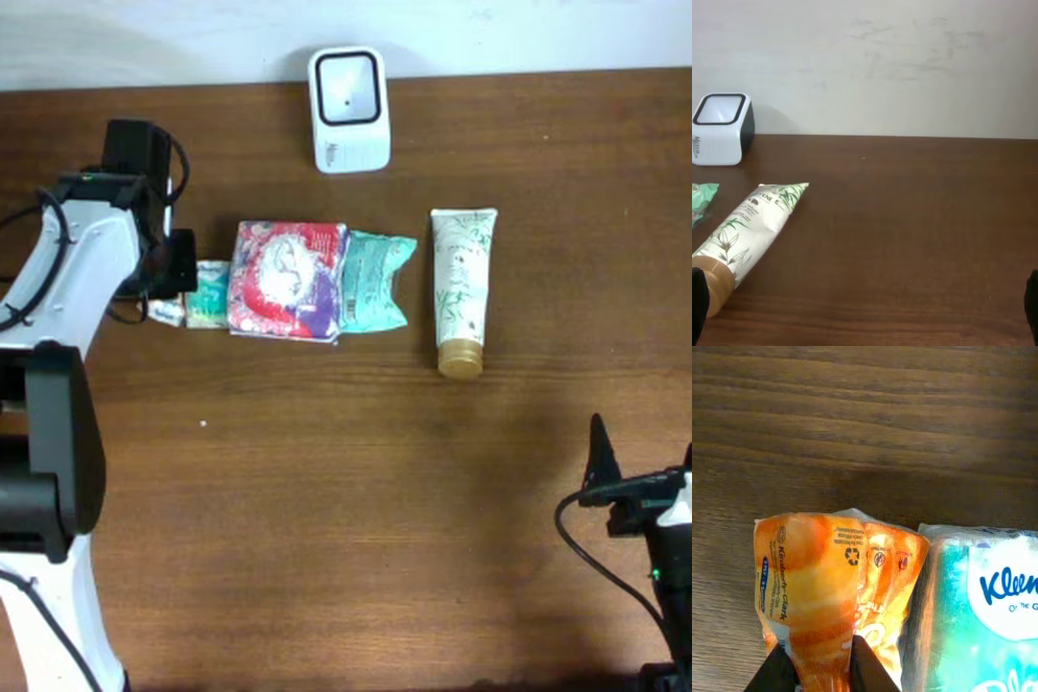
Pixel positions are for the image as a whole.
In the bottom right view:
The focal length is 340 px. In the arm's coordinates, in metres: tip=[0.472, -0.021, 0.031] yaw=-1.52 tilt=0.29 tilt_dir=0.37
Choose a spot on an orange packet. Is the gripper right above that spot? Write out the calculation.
Orange packet: at (829, 581)
Going straight down, the gripper lands at: (821, 655)
Error right in the picture ≈ 0.003 m
Error up in the picture ≈ 0.026 m
Picture right, in the arm's axes = (cos(yaw), sin(yaw)) = (cos(-1.52), sin(-1.52)) = (0.051, -0.999)
Picture up, in the arm's axes = (-sin(yaw), cos(yaw)) = (0.999, 0.051)
Move = error right × picture right + error up × picture up = 0.003 × (0.051, -0.999) + 0.026 × (0.999, 0.051) = (0.026, -0.002) m
New position = tip + move = (0.472, -0.021) + (0.026, -0.002) = (0.498, -0.023) m
Distance to move = √(0.026² + (-0.002)²) = 0.026 m
Lined up (within 0.02 m)? 0.026 ≥ 0.02, so no
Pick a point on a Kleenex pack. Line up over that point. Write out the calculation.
Kleenex pack: at (1017, 619)
Going straight down, the gripper lands at: (821, 655)
Error right in the picture ≈ 0.057 m
Error up in the picture ≈ 0.010 m
Picture right, in the arm's axes = (cos(yaw), sin(yaw)) = (cos(-1.52), sin(-1.52)) = (0.051, -0.999)
Picture up, in the arm's axes = (-sin(yaw), cos(yaw)) = (0.999, 0.051)
Move = error right × picture right + error up × picture up = 0.057 × (0.051, -0.999) + 0.010 × (0.999, 0.051) = (0.013, -0.056) m
New position = tip + move = (0.472, -0.021) + (0.013, -0.056) = (0.485, -0.077) m
Distance to move = √(0.013² + (-0.056)²) = 0.057 m
Already lined up (within 0.02 m)? 0.057 ≥ 0.02, so no
